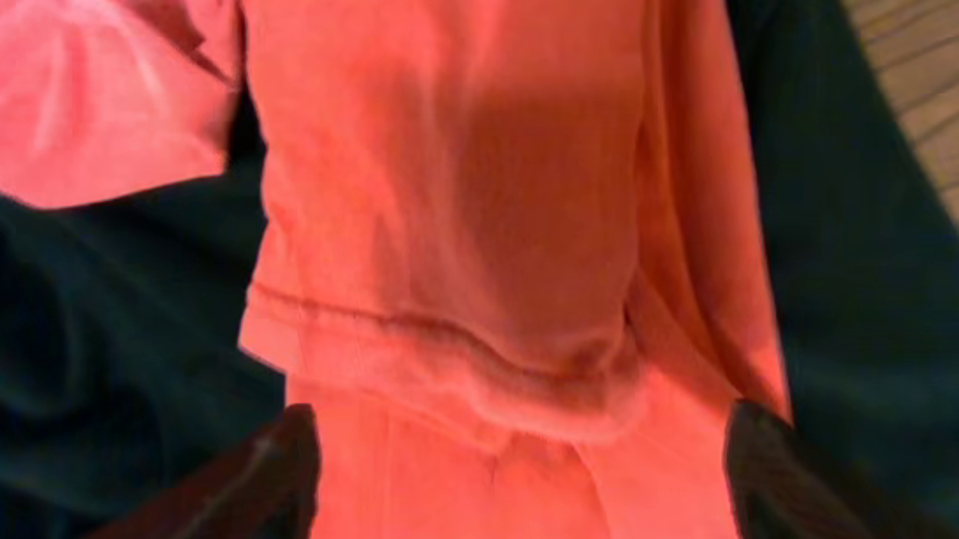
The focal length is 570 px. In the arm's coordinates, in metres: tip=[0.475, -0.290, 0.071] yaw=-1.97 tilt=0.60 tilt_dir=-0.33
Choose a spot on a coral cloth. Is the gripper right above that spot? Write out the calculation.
Coral cloth: at (509, 314)
Going straight down, the gripper lands at: (524, 420)
Error right in the picture ~ -0.003 m
Error up in the picture ~ 0.024 m
Picture right, in the arm's axes = (cos(yaw), sin(yaw)) = (cos(-1.97), sin(-1.97)) = (-0.389, -0.921)
Picture up, in the arm's axes = (-sin(yaw), cos(yaw)) = (0.921, -0.389)
Move = error right * picture right + error up * picture up = -0.003 * (-0.389, -0.921) + 0.024 * (0.921, -0.389) = (0.023, -0.007) m
Target = tip + move = (0.475, -0.290) + (0.023, -0.007) = (0.498, -0.297) m
Length of the move = sqrt(0.023**2 + (-0.007)**2) = 0.024 m
Lined up (within 0.02 m)? 0.024 >= 0.02, so no
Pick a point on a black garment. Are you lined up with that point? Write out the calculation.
Black garment: at (903, 330)
Going straight down, the gripper lands at: (524, 420)
Error right in the picture ~ 0.105 m
Error up in the picture ~ 0.021 m
Picture right, in the arm's axes = (cos(yaw), sin(yaw)) = (cos(-1.97), sin(-1.97)) = (-0.389, -0.921)
Picture up, in the arm's axes = (-sin(yaw), cos(yaw)) = (0.921, -0.389)
Move = error right * picture right + error up * picture up = 0.105 * (-0.389, -0.921) + 0.021 * (0.921, -0.389) = (-0.022, -0.105) m
Target = tip + move = (0.475, -0.290) + (-0.022, -0.105) = (0.453, -0.395) m
Length of the move = sqrt((-0.022)**2 + (-0.105)**2) = 0.107 m
Lined up (within 0.02 m)? 0.107 >= 0.02, so no
